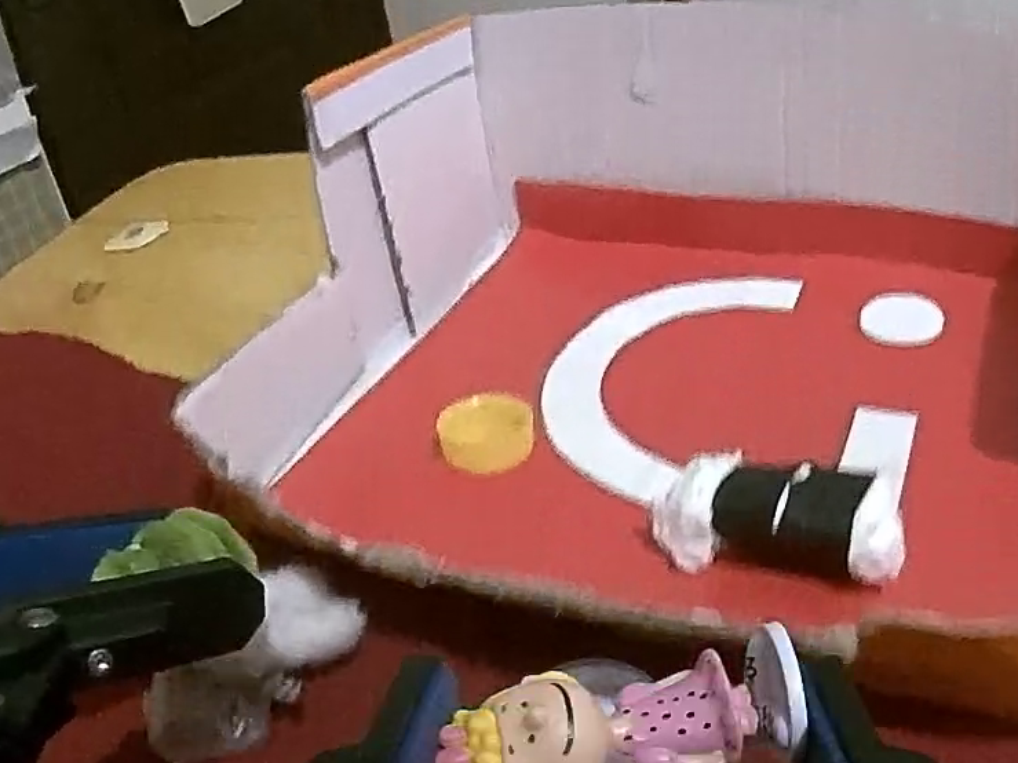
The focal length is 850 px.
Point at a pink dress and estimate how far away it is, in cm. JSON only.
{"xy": [688, 722], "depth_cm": 11.0}
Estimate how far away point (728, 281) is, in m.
0.34
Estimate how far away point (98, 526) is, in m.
0.16
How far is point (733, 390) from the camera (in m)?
0.29
